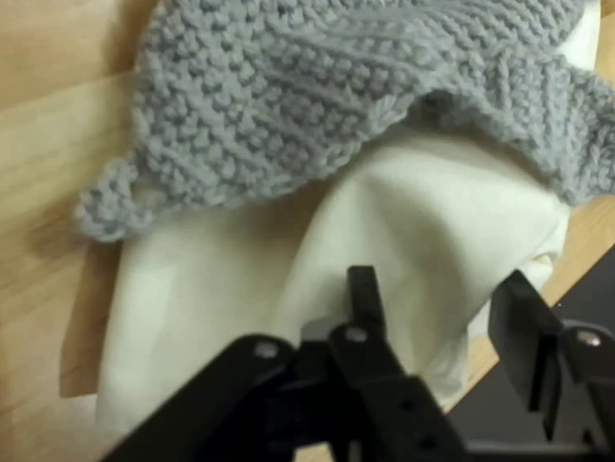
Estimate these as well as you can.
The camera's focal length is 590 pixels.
the bag at 204,300 z-depth:
195 mm
further back: the point at 198,426 or the point at 475,10:
The point at 475,10
real distance the bag at 204,300 to the cloth at 316,90:
76 mm
the cloth at 316,90 camera distance:
171 mm
larger camera distance the point at 153,71 or the point at 235,378:
The point at 153,71
